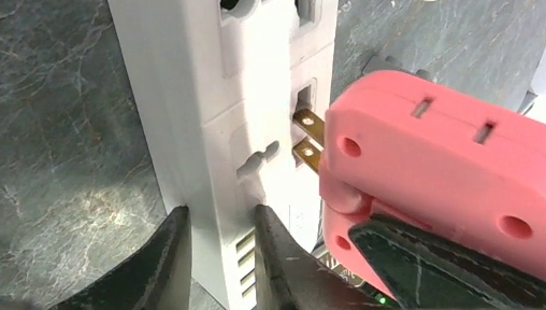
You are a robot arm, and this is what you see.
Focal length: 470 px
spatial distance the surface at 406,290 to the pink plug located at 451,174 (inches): 1.4
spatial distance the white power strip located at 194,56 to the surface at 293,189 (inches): 2.9
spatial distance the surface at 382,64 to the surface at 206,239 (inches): 4.9
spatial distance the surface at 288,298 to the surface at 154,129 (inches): 2.8
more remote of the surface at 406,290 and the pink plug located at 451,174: surface at 406,290
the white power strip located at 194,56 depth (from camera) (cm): 9.4
